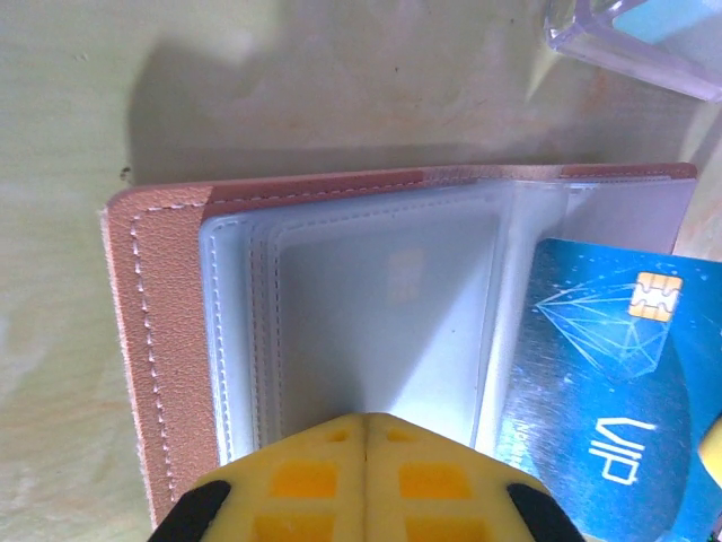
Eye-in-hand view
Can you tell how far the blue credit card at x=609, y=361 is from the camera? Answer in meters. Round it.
The blue credit card at x=609, y=361 sits about 0.10 meters away.

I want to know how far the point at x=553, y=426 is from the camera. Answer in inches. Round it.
About 4 inches.

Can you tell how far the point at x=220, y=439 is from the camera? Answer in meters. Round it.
Estimated at 0.08 meters.

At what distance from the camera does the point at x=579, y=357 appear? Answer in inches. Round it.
Roughly 4 inches from the viewpoint.

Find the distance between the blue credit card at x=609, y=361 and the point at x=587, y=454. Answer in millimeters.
It comes to 26 millimeters.

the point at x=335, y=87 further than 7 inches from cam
Nope.

